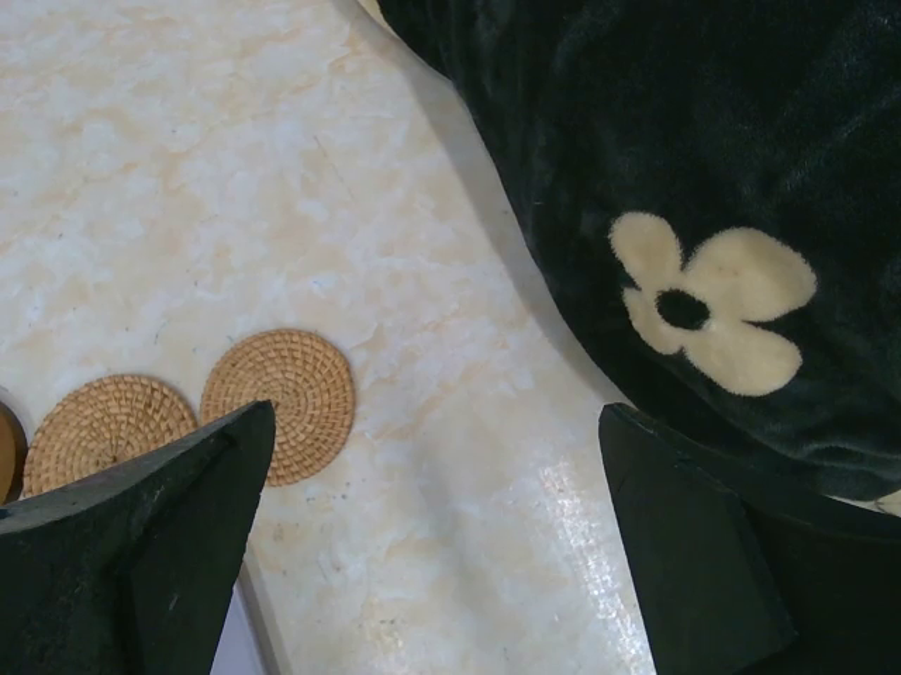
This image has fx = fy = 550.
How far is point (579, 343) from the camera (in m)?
0.361
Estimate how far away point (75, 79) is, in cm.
42.3
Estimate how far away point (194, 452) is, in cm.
10.5
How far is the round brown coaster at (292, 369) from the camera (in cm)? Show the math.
Actual span ~ 9.8 cm
Edge pixels: (231, 350), (339, 451)
Span in pixels = sqrt((339 - 231)**2 + (451 - 350)**2) = 148 px
Distance = focal length * actual span / span in pixels = 550 * 9.8 / 148 = 36.4 cm
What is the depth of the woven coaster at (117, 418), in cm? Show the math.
Actual span ~ 9.6 cm
Edge pixels: (29, 453), (176, 394)
Span in pixels = sqrt((176 - 29)**2 + (453 - 394)**2) = 158 px
Distance = focal length * actual span / span in pixels = 550 * 9.6 / 158 = 33.4 cm
